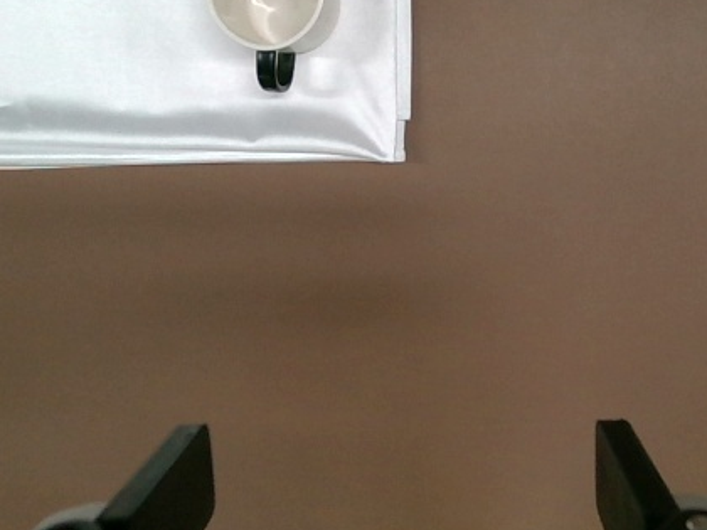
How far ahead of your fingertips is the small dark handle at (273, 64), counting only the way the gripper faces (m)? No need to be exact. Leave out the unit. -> 0.40
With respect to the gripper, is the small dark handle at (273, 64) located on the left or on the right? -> left
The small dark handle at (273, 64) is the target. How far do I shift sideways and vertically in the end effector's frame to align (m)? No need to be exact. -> left 0.13, up 0.12
